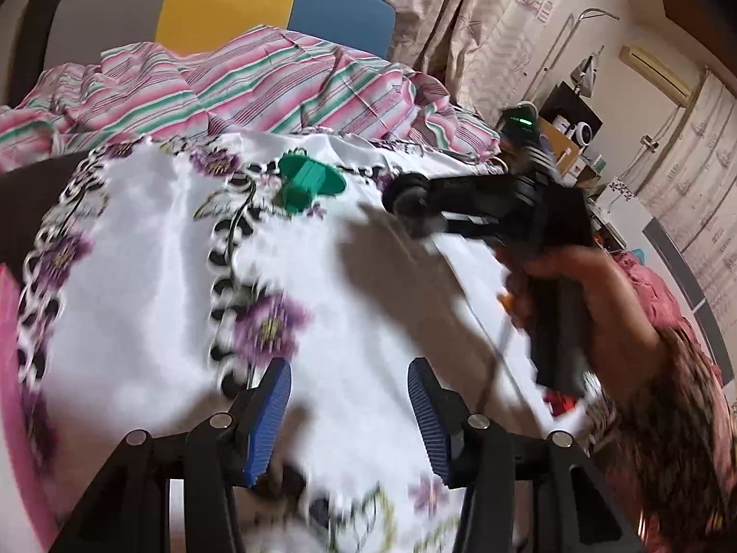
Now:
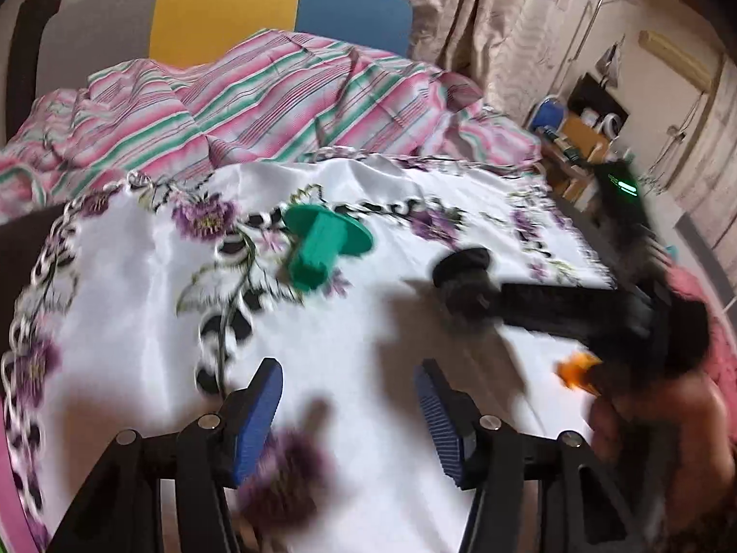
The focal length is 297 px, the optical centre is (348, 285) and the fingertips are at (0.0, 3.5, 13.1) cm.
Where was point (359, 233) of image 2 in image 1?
[336, 177]
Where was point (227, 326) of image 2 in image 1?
[235, 226]
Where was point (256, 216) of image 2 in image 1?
[256, 165]
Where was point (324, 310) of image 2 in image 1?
[306, 225]
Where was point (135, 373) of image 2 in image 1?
[157, 255]
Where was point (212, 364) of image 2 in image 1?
[222, 247]
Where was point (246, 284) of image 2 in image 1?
[249, 204]
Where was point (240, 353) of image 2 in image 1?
[245, 242]
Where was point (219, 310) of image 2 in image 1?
[228, 216]
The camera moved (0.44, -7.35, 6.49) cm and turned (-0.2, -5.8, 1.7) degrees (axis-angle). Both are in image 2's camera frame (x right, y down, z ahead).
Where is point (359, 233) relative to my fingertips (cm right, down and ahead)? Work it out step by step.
Match in image 1: (336, 177)
Lens distortion: too large to triangulate
Depth by eye ≈ 22.9 cm
Right of the camera = (x − centre x) × depth ÷ focal length = (359 − 348) × 22.9 ÷ 297 = 0.8 cm
Down from the camera = (y − centre y) × depth ÷ focal length = (233 − 285) × 22.9 ÷ 297 = -4.0 cm
Offset = (right, down, depth) − fingertips = (0.8, -4.0, 22.9) − (0.0, 3.5, 13.1) = (0.8, -7.5, 9.8) cm
Is that point where the fingertips would close? no
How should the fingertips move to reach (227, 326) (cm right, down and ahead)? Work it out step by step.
Match in image 1: (235, 226)
Lens distortion: too large to triangulate
Depth by eye ≈ 17.8 cm
Right of the camera ≈ -7.8 cm
Down from the camera ≈ 2.6 cm
Offset = (right, down, depth) − fingertips = (-7.8, 2.6, 17.8) − (0.0, 3.5, 13.1) = (-7.8, -0.9, 4.7) cm
Is that point where the fingertips would close? no
